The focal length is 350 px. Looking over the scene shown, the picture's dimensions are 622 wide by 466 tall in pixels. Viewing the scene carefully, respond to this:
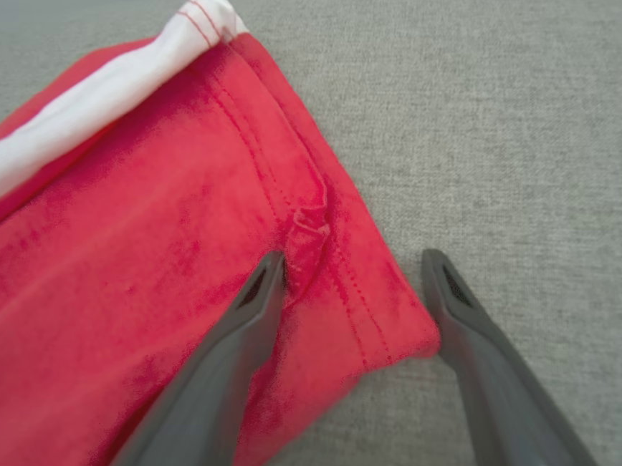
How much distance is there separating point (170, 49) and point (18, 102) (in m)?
0.097

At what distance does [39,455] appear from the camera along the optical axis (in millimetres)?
91

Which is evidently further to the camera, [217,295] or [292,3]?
[292,3]

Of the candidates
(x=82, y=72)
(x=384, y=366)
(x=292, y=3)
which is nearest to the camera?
(x=384, y=366)

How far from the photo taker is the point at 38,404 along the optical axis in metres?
0.099

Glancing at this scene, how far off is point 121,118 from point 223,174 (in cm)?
5.2

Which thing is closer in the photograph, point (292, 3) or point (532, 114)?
point (532, 114)

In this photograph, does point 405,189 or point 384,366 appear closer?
point 384,366

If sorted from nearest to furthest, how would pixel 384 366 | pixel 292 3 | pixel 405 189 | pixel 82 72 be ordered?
pixel 384 366 → pixel 405 189 → pixel 82 72 → pixel 292 3

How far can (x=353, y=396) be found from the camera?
88 mm

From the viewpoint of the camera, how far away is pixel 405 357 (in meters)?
0.089

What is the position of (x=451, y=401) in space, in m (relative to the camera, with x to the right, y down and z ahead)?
(0.034, 0.040, 0.082)

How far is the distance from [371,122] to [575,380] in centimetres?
9.5

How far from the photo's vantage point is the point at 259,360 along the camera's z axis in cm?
8.4

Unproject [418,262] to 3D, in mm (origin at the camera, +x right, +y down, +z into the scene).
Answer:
(30, 8, 98)

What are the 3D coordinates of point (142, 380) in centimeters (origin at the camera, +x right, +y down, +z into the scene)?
(-4.4, 3.8, 9.5)

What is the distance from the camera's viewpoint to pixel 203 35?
0.126 meters

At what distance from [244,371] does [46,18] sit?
0.820 ft

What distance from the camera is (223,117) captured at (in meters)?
0.130

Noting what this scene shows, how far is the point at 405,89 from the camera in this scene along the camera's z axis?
0.126 meters

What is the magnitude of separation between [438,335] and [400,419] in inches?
0.87

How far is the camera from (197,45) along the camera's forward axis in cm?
12.7

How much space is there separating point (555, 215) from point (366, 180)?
55 mm
